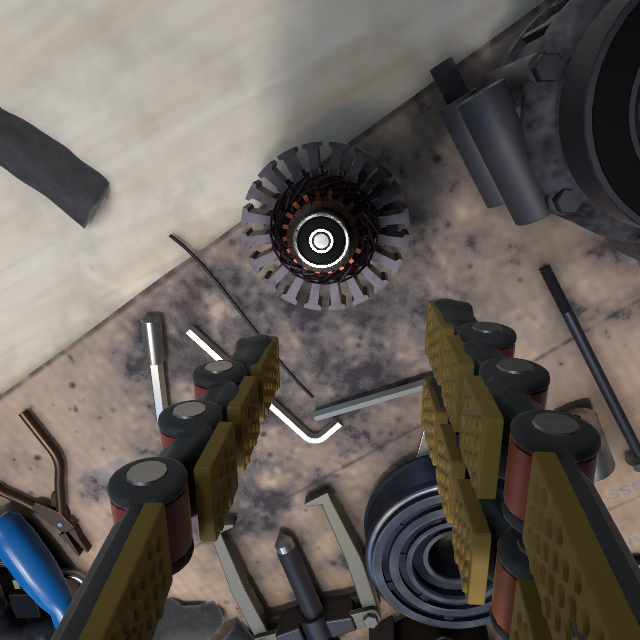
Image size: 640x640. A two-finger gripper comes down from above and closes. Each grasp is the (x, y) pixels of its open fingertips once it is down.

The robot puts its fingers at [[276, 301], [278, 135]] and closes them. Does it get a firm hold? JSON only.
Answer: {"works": true}

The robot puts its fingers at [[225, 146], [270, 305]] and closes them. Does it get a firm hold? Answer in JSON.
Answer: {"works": false, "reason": "slips"}

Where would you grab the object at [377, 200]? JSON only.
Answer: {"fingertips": [[291, 309], [422, 211]]}

